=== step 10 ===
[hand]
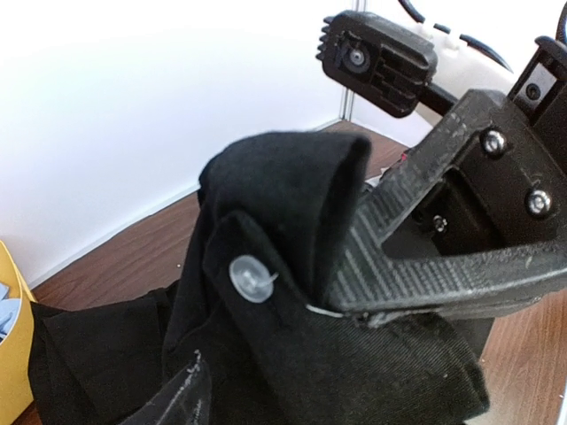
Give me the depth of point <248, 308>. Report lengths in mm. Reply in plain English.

66 mm from the camera.

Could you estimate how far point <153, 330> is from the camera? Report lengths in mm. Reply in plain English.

I'd say 293 mm.

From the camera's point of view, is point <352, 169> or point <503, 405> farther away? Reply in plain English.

Looks like point <503, 405>.

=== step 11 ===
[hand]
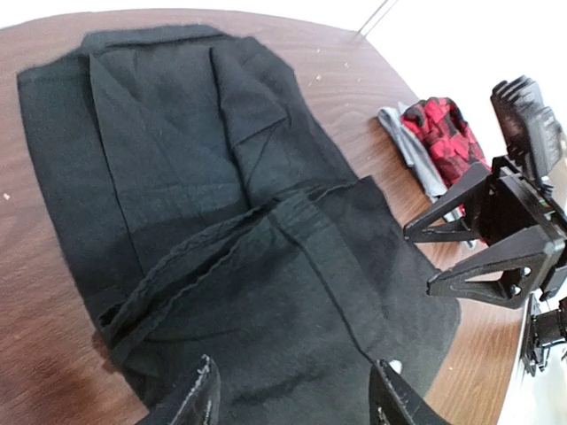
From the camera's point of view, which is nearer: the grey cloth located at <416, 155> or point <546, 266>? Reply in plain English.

Point <546, 266> is nearer the lens.

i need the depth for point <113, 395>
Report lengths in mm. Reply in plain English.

I'd say 124 mm.

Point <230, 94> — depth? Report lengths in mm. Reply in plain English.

Roughly 251 mm from the viewpoint.

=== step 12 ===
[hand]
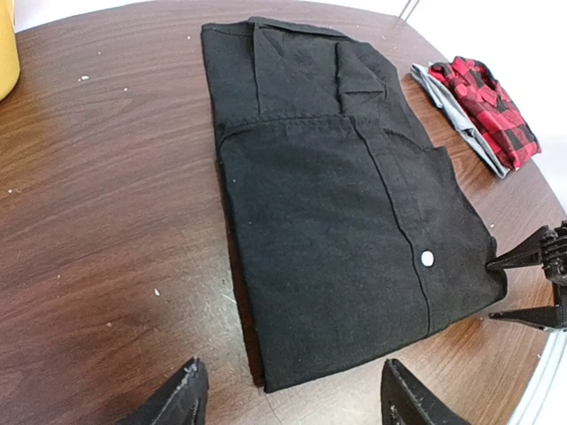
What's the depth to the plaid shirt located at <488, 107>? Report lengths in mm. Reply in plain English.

403 mm or so.

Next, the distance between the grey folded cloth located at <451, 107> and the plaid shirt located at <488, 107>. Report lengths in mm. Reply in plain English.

Best guess: 86 mm.

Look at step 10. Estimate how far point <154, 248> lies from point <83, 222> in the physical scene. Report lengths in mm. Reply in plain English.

My estimate is 142 mm.

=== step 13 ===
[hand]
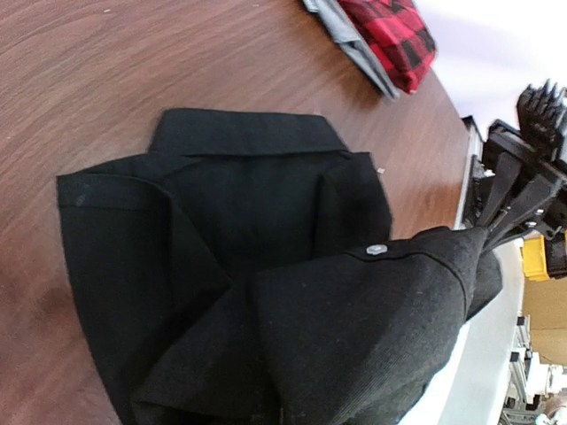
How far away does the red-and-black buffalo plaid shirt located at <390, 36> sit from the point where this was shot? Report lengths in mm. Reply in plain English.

286 mm or so.

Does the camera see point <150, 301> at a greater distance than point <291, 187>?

No.

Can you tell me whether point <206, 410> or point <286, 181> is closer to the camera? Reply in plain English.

Looks like point <206, 410>.

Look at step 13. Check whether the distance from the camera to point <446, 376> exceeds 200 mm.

Yes.

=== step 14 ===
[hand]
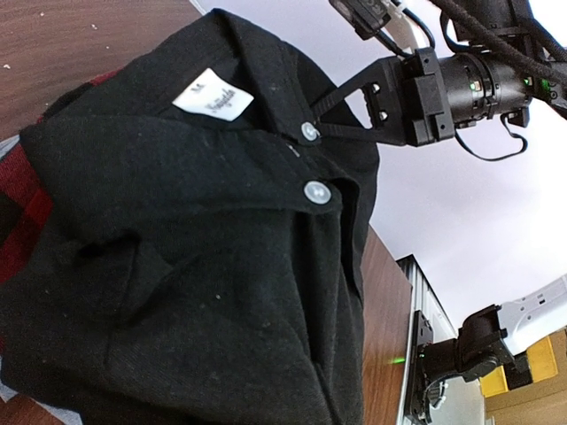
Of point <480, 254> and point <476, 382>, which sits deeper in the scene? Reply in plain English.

That would be point <476, 382>.

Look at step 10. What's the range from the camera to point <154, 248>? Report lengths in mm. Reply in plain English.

Its depth is about 430 mm.

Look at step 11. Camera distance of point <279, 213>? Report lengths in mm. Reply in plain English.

It's 207 mm away.

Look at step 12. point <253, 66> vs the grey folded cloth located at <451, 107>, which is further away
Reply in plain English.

I'd go with the grey folded cloth located at <451, 107>.

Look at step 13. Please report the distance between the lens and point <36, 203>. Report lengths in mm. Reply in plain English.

I'd say 127 mm.

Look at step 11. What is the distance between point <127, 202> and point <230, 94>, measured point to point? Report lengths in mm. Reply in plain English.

The distance is about 140 mm.

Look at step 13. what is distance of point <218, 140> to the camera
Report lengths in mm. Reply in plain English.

It's about 194 mm away.

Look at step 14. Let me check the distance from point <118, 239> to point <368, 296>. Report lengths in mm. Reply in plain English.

I'd say 345 mm.

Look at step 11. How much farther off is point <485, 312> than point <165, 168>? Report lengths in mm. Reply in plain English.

My estimate is 161 mm.

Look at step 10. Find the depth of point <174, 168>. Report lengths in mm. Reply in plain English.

About 519 mm from the camera.

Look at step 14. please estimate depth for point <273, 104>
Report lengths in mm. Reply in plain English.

I'd estimate 167 mm.

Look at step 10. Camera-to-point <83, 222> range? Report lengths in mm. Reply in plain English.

It's roughly 418 mm from the lens.

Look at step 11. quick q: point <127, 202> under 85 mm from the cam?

No.

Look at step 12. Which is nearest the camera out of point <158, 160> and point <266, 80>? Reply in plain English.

Point <158, 160>.

